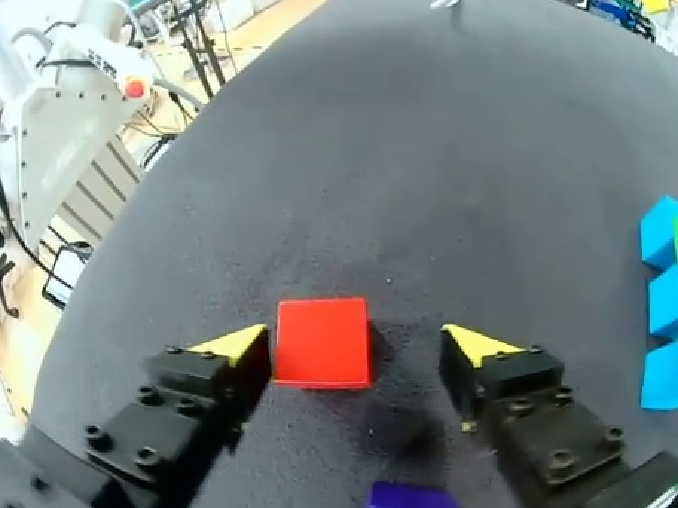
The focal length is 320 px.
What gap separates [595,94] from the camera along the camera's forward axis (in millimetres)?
177

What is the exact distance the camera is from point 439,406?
10.8cm

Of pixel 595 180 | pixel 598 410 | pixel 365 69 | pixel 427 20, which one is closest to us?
pixel 598 410

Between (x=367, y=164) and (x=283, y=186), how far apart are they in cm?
4.9

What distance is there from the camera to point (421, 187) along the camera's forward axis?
0.16 m

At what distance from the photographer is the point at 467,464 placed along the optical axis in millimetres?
94

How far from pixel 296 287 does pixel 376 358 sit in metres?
0.05

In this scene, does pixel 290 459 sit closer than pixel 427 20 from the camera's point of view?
Yes

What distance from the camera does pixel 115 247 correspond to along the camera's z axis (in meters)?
0.17

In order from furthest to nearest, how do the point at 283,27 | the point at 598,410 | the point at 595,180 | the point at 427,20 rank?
the point at 283,27 → the point at 427,20 → the point at 595,180 → the point at 598,410

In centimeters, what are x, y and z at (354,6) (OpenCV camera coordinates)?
(1.2, -29.8, 29.4)

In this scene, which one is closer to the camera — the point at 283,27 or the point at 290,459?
the point at 290,459

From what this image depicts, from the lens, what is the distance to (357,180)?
0.538ft

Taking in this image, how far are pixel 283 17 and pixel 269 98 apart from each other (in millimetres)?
2761

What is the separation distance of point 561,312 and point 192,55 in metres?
1.58

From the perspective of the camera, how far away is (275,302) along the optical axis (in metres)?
0.14

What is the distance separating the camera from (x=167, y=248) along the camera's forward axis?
162 mm

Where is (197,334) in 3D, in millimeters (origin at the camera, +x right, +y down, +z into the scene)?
(-67, 40, 136)

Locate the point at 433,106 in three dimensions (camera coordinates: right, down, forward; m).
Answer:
(0.062, -0.098, 0.186)

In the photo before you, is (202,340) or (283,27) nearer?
(202,340)

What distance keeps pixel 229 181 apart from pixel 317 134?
0.202 ft

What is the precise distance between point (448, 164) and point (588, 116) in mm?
139

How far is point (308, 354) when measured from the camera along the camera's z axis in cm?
9.0
